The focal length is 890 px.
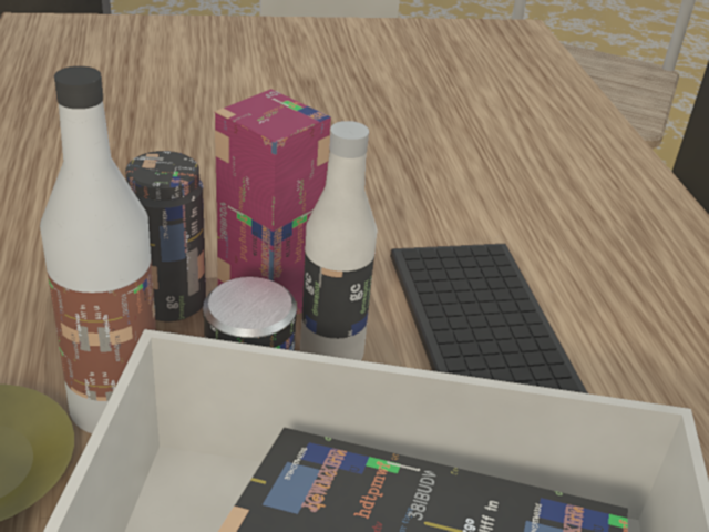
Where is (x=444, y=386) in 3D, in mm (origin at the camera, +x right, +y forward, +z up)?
(65, 646, -87)

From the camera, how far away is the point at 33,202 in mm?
1000

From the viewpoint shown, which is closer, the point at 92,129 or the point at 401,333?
the point at 92,129

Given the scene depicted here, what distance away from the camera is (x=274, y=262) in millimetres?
804

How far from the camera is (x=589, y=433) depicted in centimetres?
65.5

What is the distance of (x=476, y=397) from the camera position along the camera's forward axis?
648mm

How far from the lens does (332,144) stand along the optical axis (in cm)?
70.1

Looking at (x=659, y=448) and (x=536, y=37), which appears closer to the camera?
(x=659, y=448)

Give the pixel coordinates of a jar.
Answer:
(173, 229)

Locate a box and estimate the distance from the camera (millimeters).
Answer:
(268, 186), 760 millimeters

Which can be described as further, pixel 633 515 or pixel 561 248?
pixel 561 248

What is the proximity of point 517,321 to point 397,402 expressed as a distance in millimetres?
246

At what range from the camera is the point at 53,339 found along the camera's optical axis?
0.822 m

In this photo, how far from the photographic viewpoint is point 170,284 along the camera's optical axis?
2.690ft

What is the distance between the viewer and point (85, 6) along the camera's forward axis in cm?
245.8

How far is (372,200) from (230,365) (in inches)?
17.27

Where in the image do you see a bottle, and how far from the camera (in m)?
(94, 253), 0.626 m

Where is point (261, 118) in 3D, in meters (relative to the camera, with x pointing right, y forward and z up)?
(-0.079, 0.762, 0.126)

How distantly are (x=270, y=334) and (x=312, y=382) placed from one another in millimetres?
56

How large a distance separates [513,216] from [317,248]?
0.381 metres
